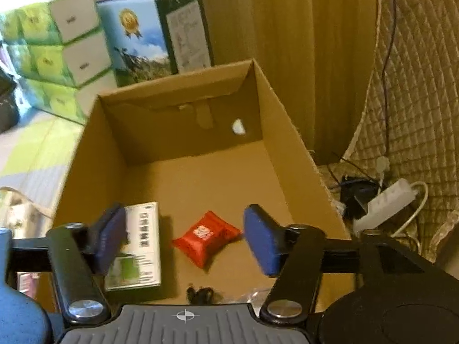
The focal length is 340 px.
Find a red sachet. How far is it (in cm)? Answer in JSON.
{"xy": [212, 232], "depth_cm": 35.0}
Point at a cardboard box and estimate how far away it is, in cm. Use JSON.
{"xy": [164, 142], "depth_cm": 47.7}
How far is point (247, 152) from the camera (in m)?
0.473
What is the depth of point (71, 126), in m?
0.645
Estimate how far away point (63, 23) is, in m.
0.519
